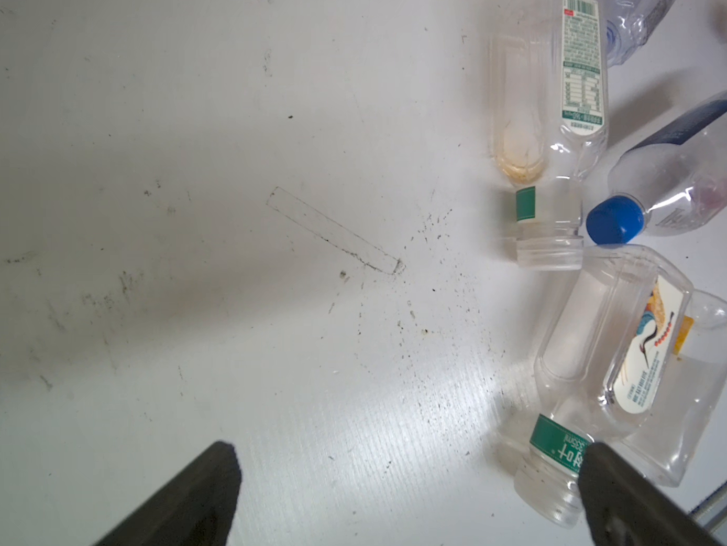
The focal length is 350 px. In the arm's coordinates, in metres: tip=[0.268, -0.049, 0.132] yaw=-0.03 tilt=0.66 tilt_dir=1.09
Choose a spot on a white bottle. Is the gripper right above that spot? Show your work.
White bottle: pixel (682, 174)
Going straight down, the gripper lands at: (345, 377)
Error right in the picture: about 0.205 m
Error up in the picture: about 0.117 m
Picture right, in the arm's axes = (cos(yaw), sin(yaw)) = (cos(-0.03), sin(-0.03)) = (1.000, -0.030)
Picture up, in the arm's axes = (-sin(yaw), cos(yaw)) = (0.030, 1.000)
Move = error right * picture right + error up * picture up = 0.205 * (1.000, -0.030) + 0.117 * (0.030, 1.000) = (0.209, 0.111) m
New position = tip + move = (0.268, -0.049) + (0.209, 0.111) = (0.477, 0.062) m
Length of the move = sqrt(0.209^2 + 0.111^2) = 0.237 m
Lined up (within 0.02 m)? 0.237 >= 0.02, so no
